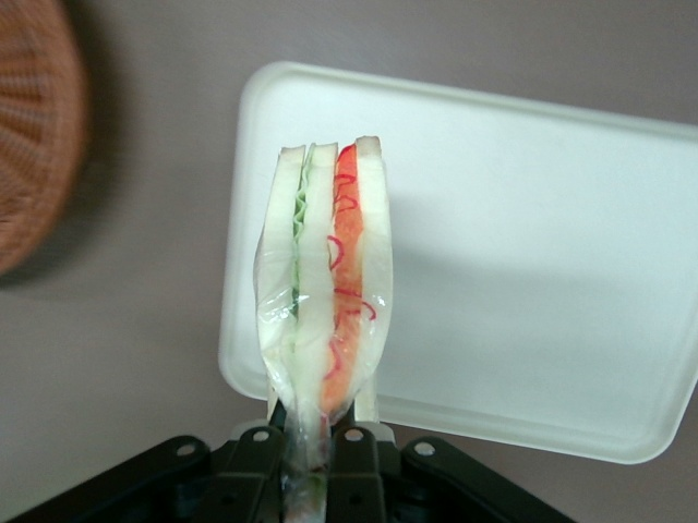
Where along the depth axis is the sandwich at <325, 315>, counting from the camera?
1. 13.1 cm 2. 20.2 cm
1
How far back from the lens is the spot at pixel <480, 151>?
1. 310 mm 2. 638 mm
1
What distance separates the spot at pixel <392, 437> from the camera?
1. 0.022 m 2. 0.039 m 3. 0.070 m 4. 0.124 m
4
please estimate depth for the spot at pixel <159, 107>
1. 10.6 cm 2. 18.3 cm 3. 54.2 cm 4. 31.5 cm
4
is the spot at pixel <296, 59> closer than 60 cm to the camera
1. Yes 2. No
1
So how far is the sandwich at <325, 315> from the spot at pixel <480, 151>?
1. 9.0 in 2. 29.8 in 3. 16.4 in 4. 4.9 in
1
